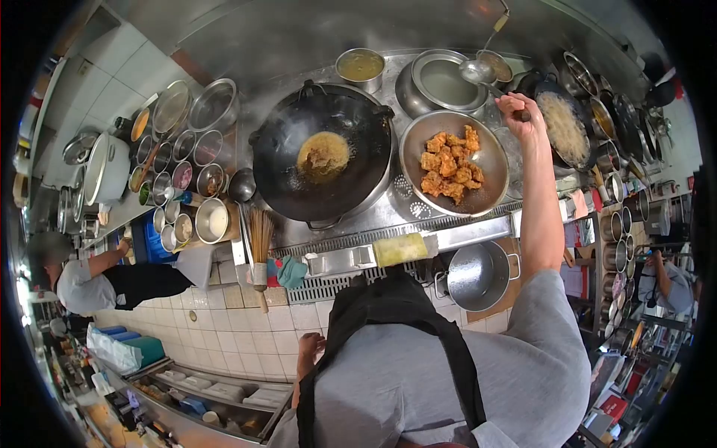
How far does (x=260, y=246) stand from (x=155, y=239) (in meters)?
1.037

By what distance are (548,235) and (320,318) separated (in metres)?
1.472

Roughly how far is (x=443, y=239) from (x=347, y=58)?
809 mm

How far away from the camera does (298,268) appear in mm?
723

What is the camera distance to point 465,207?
0.690 meters

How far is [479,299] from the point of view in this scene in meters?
0.874

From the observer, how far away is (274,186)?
70.0cm

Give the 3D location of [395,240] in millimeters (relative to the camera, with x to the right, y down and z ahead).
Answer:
(117, 52, 718)

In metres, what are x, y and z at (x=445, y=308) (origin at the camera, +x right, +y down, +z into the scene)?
(0.630, 0.611, 1.505)

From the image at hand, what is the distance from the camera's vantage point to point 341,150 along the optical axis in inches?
30.39

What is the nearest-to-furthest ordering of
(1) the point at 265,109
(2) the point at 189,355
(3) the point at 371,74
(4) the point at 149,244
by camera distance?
(3) the point at 371,74 < (1) the point at 265,109 < (4) the point at 149,244 < (2) the point at 189,355

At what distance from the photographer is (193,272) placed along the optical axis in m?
1.183

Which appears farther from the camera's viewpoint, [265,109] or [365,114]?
[265,109]

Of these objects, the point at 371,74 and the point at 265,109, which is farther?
the point at 265,109

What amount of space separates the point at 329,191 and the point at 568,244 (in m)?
1.424

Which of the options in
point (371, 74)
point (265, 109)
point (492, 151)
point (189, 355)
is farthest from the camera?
point (189, 355)

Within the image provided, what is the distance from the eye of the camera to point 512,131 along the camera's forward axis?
14.41 inches

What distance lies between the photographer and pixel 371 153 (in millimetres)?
688

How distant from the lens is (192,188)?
28.88 inches

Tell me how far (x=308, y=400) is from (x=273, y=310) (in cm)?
147.4

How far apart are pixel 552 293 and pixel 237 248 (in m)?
0.935

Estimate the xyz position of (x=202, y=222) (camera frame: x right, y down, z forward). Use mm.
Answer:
(-602, -6, 739)

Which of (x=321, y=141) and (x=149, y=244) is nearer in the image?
(x=321, y=141)
